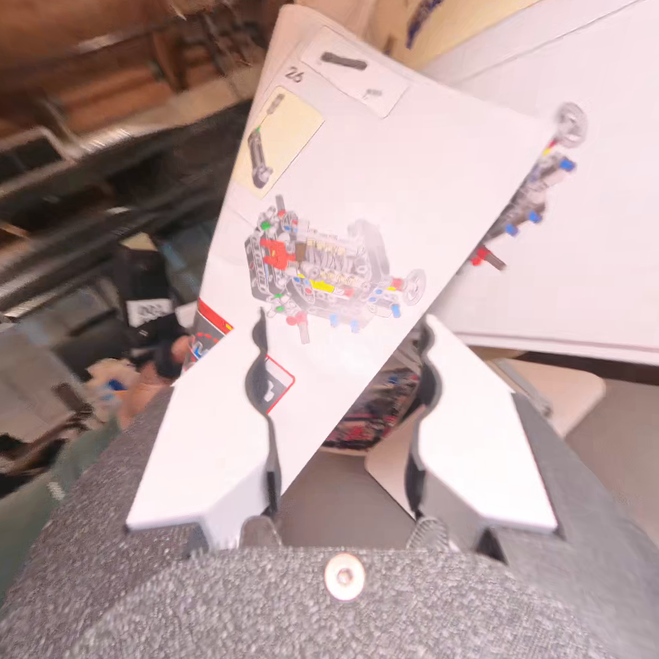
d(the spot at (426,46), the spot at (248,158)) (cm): 11
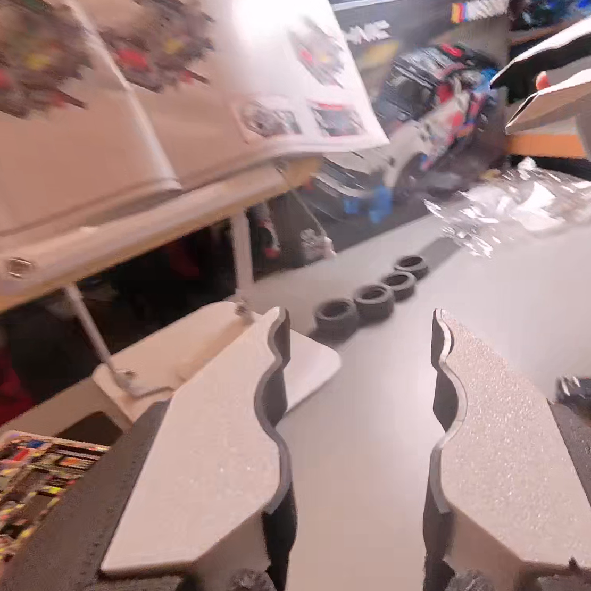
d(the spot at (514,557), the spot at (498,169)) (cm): 74
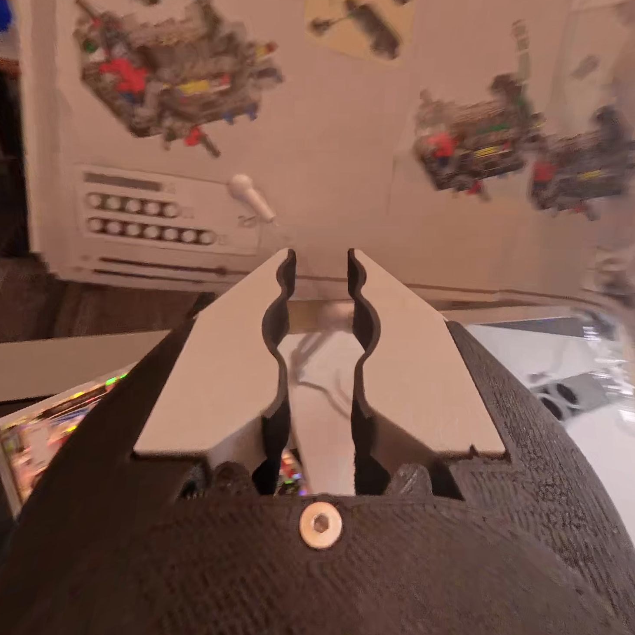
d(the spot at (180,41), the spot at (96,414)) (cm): 15
